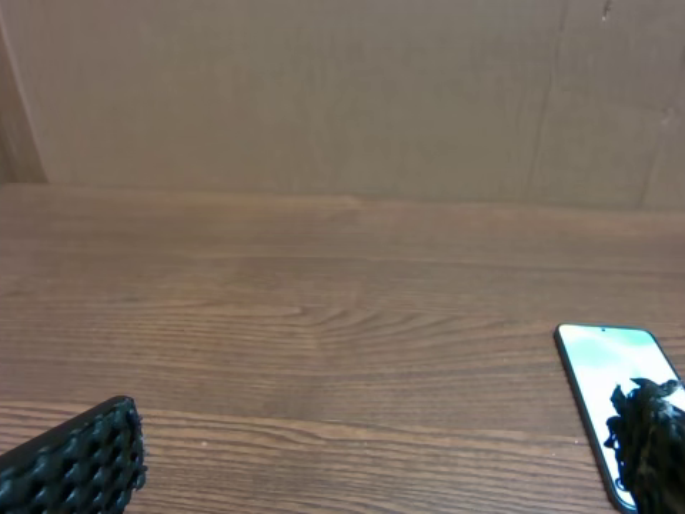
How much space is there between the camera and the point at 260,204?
23.88 inches

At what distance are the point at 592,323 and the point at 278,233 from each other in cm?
33.5

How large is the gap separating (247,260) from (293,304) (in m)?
0.094

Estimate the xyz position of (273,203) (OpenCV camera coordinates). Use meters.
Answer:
(-0.089, -0.069, 0.611)

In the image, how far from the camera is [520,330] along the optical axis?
1.236 ft

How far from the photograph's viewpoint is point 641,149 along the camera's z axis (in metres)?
0.550

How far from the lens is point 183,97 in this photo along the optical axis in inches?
23.21

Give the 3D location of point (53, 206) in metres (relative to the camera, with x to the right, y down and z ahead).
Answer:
(-0.369, -0.065, 0.612)

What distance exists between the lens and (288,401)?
0.319 m

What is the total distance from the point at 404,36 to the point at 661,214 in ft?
1.273

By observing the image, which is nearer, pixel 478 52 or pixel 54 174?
pixel 478 52

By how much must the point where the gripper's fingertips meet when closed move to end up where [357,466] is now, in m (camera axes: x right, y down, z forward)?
(0.005, 0.090, 0.180)

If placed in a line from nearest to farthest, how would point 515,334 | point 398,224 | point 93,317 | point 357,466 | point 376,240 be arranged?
point 357,466 < point 515,334 < point 93,317 < point 376,240 < point 398,224

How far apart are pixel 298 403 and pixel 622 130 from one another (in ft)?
1.648

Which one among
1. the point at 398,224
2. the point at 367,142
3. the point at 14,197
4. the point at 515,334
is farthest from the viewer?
the point at 14,197

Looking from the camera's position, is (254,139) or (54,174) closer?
(254,139)

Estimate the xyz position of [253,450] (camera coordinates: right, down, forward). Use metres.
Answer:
(-0.054, 0.118, 0.286)

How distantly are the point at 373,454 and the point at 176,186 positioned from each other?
494mm

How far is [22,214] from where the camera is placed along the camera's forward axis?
0.592 m

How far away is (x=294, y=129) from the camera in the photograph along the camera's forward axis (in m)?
0.592

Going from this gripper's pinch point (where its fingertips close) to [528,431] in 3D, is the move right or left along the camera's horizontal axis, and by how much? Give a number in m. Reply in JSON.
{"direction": "right", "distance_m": 0.115}

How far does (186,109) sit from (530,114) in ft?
1.399

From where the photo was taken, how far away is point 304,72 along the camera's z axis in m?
0.557

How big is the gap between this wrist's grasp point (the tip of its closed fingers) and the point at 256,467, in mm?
210

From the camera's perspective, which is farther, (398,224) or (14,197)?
(14,197)

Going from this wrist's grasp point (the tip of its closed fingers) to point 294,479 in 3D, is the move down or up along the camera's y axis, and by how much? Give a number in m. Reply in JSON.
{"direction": "down", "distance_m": 0.094}

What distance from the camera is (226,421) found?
1.003 feet
